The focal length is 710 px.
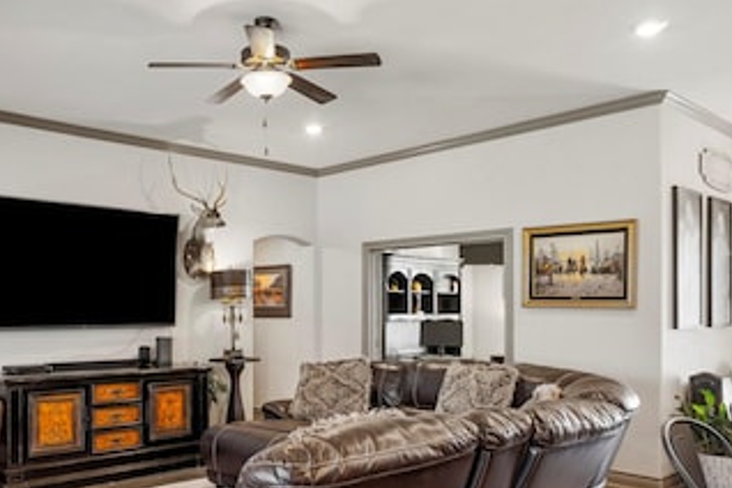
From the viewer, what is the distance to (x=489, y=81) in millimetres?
5026

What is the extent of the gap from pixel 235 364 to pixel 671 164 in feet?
12.9

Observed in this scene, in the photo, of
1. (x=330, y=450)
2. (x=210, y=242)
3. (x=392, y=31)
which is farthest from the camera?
(x=210, y=242)

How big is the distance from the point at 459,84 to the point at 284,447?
3501 mm

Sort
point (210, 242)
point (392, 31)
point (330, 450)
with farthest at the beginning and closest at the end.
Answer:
1. point (210, 242)
2. point (392, 31)
3. point (330, 450)

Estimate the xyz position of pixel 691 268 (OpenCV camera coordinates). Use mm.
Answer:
(2385, 196, 5548)

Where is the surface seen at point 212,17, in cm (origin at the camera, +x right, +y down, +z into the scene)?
(-82, -120, 375)

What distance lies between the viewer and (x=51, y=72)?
453 centimetres

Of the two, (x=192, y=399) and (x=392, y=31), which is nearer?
(x=392, y=31)

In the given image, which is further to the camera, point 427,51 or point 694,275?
point 694,275

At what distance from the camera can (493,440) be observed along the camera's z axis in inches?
106

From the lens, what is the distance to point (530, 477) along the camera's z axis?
9.88ft

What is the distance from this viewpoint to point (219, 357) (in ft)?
22.3

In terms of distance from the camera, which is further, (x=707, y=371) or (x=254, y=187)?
(x=254, y=187)

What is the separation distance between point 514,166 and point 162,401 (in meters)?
3.53

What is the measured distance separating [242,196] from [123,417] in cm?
268

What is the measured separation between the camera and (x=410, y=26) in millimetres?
4019

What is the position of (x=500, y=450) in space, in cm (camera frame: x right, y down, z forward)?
(51, 79, 274)

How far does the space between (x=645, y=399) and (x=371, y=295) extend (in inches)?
114

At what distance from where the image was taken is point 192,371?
585cm

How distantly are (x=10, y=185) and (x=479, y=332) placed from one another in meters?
6.43

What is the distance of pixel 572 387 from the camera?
15.4ft

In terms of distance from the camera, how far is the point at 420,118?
5921 millimetres
